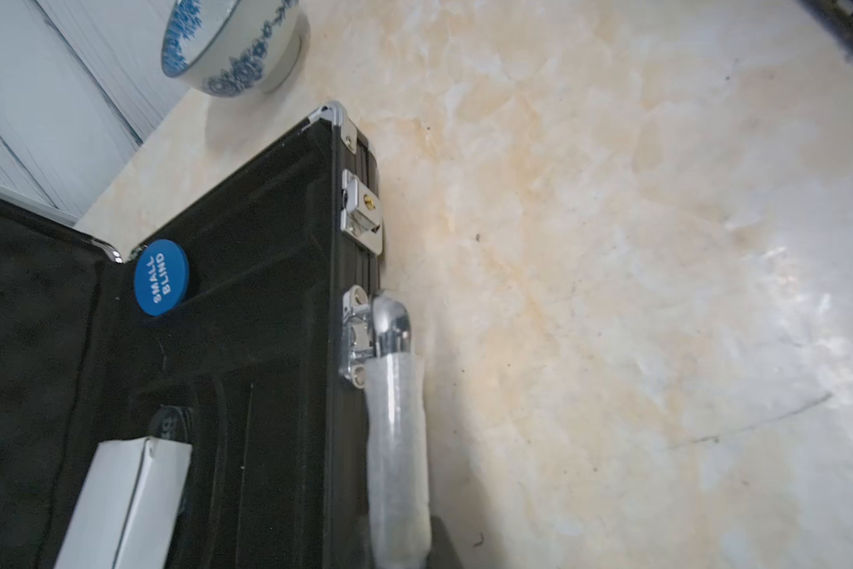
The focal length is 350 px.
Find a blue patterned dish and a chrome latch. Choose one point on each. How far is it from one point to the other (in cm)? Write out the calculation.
Blue patterned dish: at (233, 41), depth: about 21.9 cm
Chrome latch: at (363, 209), depth: about 13.7 cm
Difference across the image: about 15.0 cm
Depth difference = 21.9 - 13.7 = 8.2 cm
Distance = sqrt(difference across the image^2 + depth difference^2) = sqrt(15.0^2 + 8.2^2) = 17.1 cm
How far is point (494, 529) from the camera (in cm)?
11.4
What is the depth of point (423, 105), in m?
0.179
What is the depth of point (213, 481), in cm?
15.5
